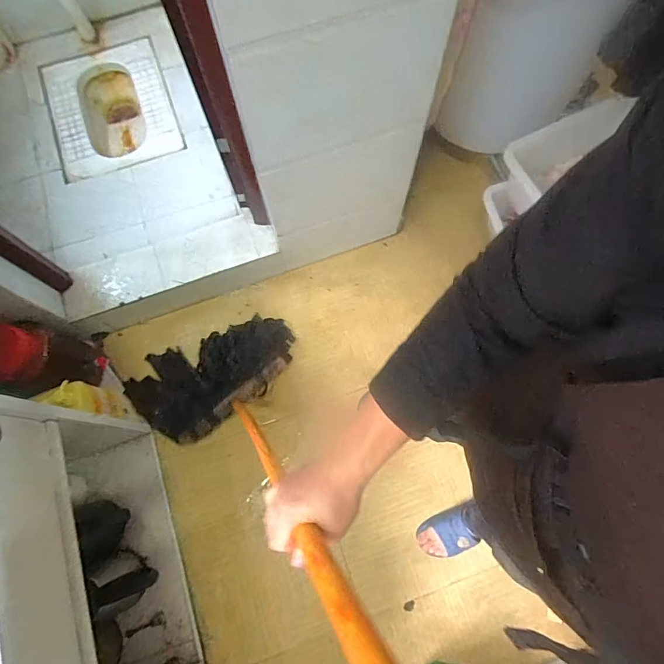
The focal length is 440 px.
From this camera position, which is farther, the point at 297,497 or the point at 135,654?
the point at 135,654

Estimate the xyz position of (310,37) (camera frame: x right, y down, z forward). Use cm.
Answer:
(-3.4, -47.0, 69.9)

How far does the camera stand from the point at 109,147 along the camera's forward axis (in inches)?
56.35

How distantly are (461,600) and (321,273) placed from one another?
101.0 cm

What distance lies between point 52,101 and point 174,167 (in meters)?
0.42

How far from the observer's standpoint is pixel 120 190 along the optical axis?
1.31 meters

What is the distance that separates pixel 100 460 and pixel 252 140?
90.1cm

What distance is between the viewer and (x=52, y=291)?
109.6 cm

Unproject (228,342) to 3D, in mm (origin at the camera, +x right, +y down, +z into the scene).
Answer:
(-310, 31, 1312)

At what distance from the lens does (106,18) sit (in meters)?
1.37

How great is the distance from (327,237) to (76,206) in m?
0.73

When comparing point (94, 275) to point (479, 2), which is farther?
point (94, 275)

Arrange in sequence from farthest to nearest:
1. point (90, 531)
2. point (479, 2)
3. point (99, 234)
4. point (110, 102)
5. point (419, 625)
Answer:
point (110, 102) > point (99, 234) > point (419, 625) > point (90, 531) > point (479, 2)

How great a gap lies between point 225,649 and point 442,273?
3.995ft

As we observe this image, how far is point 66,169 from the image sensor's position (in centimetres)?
130.3

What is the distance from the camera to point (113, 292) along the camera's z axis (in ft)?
3.95

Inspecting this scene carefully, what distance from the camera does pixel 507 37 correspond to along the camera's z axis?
973mm

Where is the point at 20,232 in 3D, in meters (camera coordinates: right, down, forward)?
(-0.872, -0.277, 1.227)

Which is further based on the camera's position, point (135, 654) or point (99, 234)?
point (99, 234)

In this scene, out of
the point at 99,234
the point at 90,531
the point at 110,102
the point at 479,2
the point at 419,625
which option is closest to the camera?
the point at 479,2

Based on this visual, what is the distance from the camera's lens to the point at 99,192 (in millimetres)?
1306

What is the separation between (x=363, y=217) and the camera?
52.09 inches

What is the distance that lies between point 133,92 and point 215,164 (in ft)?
1.50
